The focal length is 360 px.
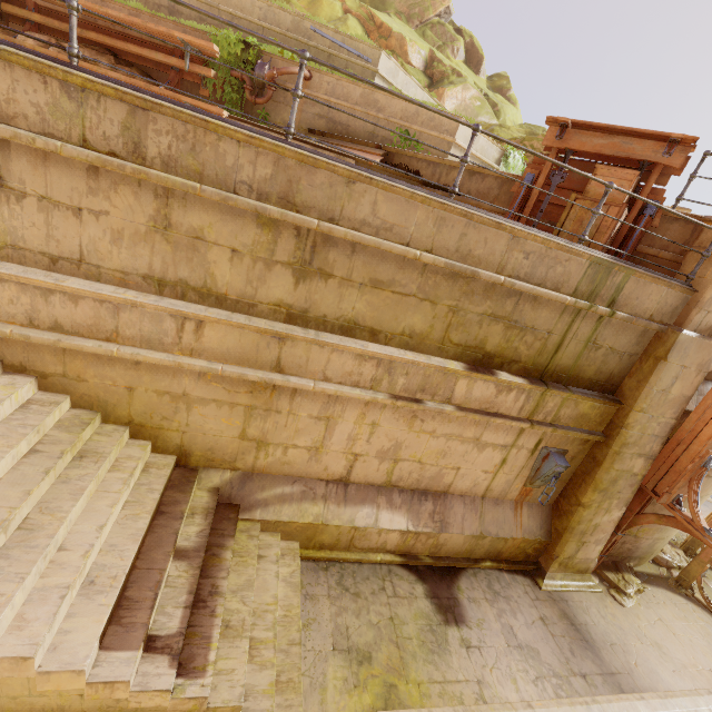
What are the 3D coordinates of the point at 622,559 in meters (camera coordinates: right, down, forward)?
(5.96, 4.54, 7.97)

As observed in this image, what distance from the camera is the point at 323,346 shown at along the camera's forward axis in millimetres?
4961

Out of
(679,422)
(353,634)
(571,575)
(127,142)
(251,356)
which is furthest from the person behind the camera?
(571,575)

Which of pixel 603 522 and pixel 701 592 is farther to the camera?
pixel 701 592

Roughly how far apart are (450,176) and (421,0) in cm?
1791

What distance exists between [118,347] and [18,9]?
11.7m

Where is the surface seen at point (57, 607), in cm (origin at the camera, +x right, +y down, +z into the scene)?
(-264, 223, 314)

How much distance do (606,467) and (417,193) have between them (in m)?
5.88

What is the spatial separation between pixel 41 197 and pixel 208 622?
507cm

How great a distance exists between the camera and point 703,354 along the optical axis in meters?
5.91

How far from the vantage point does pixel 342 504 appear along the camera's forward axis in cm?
604

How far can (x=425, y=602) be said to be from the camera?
5.99m

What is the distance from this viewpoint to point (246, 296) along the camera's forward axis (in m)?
4.69

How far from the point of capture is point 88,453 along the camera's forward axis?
4.43 metres

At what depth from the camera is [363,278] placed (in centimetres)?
483

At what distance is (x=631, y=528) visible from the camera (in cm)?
757

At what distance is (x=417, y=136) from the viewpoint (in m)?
9.85

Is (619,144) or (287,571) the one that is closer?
(287,571)

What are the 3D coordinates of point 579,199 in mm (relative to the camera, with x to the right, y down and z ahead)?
(3786, -2653, 6043)

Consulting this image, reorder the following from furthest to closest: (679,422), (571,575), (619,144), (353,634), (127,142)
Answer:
(571,575) → (679,422) → (619,144) → (353,634) → (127,142)

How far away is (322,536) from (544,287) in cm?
535

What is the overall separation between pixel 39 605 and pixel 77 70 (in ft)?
16.5

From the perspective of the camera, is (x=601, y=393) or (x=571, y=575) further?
(x=571, y=575)
